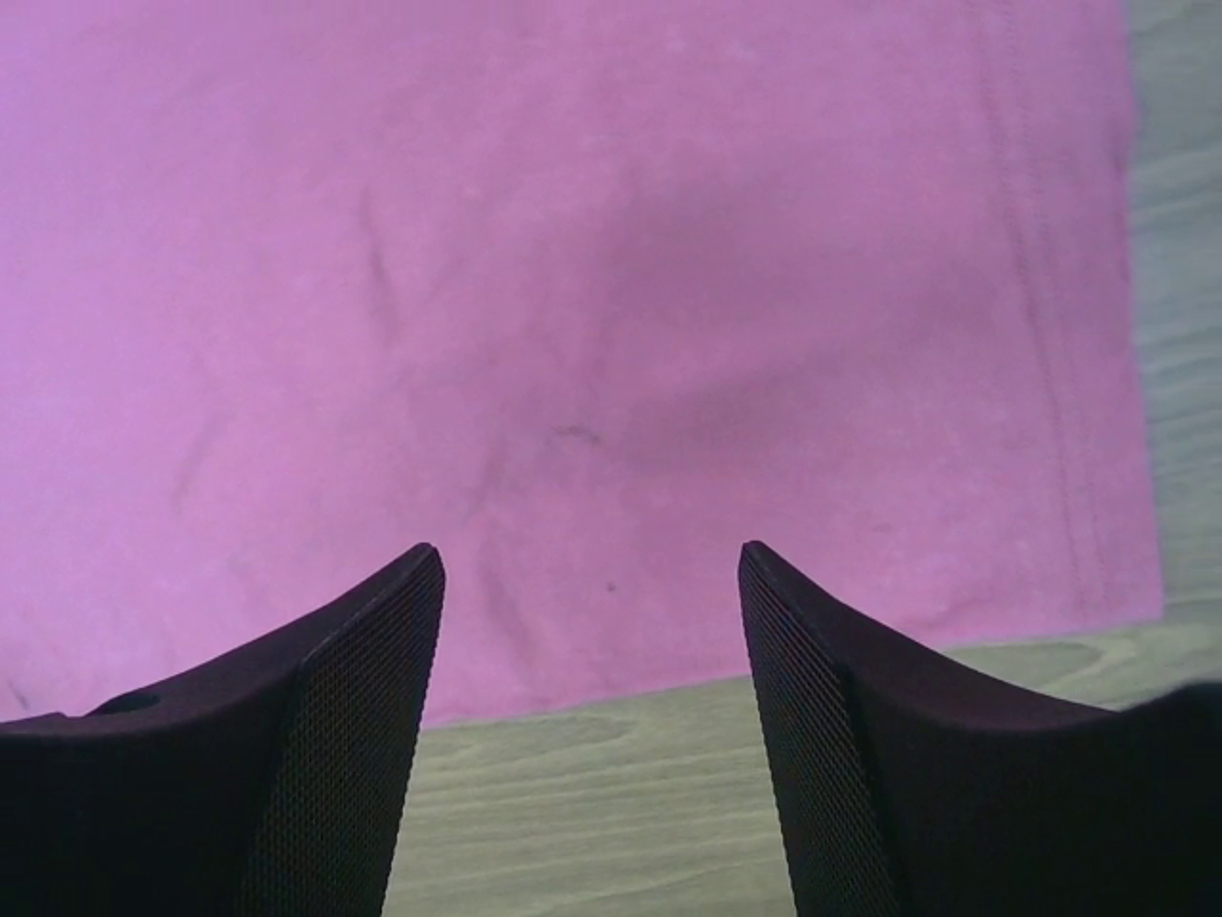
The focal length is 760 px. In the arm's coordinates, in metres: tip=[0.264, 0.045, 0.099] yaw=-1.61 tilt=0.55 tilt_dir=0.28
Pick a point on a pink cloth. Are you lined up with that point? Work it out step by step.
Pink cloth: pixel (583, 295)
Where the gripper would land: (650, 435)
Error right in the image ≈ -0.020 m
Error up in the image ≈ 0.041 m
Image right, in the arm's axes = (cos(yaw), sin(yaw)) = (cos(-1.61), sin(-1.61)) = (-0.039, -0.999)
Image up, in the arm's axes = (-sin(yaw), cos(yaw)) = (0.999, -0.039)
Move = error right · image right + error up · image up = -0.020 · (-0.039, -0.999) + 0.041 · (0.999, -0.039) = (0.042, 0.018) m
Goal = tip + move = (0.264, 0.045) + (0.042, 0.018) = (0.306, 0.063) m
Length of the move = √(0.042² + 0.018²) = 0.046 m
Lined up (within 0.02 m)? 0.046 ≥ 0.02, so no
